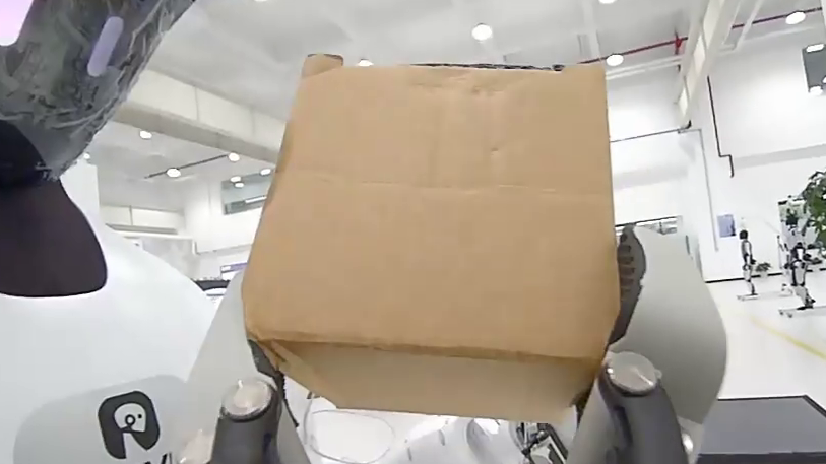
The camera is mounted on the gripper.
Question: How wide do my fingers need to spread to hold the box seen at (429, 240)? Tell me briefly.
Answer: Around 3.1 inches, I'd say.

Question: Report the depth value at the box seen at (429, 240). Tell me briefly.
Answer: The depth is 4.2 inches.

